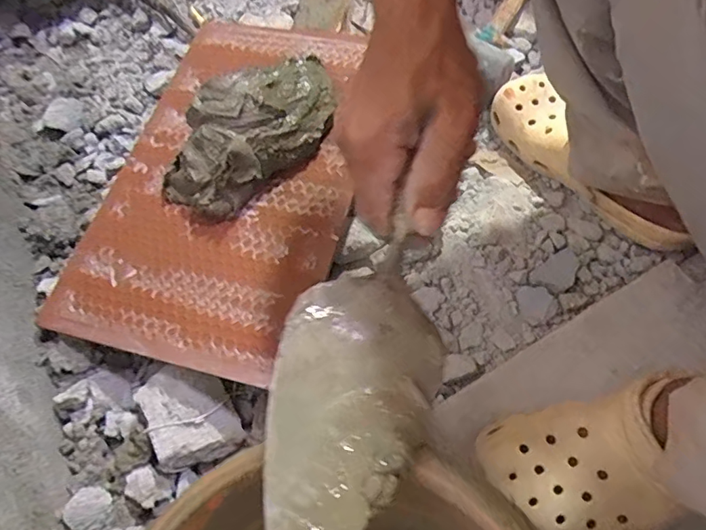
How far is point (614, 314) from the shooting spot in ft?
1.58

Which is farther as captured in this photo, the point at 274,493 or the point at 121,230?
the point at 121,230

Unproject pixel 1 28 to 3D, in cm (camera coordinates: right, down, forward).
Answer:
(-47.9, -32.1, 69.6)

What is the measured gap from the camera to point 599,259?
51.5 cm

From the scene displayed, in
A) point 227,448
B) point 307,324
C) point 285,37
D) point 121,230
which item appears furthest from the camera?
point 285,37

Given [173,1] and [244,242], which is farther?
[173,1]

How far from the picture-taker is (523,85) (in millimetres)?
576

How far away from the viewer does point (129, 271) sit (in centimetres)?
47.3

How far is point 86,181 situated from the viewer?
60.1 cm

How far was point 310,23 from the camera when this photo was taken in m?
0.59

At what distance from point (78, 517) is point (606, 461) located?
41.5 centimetres

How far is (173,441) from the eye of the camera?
42.6cm

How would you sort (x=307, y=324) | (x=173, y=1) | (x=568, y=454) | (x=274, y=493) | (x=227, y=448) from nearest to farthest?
(x=274, y=493) < (x=307, y=324) < (x=568, y=454) < (x=227, y=448) < (x=173, y=1)

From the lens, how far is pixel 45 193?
58.4cm

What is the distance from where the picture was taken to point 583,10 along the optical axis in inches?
14.17

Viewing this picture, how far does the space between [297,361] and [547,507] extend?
0.25 m

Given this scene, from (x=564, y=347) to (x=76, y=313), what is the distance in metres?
0.45

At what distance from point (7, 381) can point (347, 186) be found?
1.064 ft

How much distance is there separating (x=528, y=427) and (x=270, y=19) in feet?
1.82

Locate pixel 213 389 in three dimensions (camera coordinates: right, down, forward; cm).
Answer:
(-12.4, 11.0, 45.2)

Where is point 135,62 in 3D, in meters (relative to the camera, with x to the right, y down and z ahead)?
(-0.284, -0.264, 0.667)

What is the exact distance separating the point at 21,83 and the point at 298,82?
0.42 metres
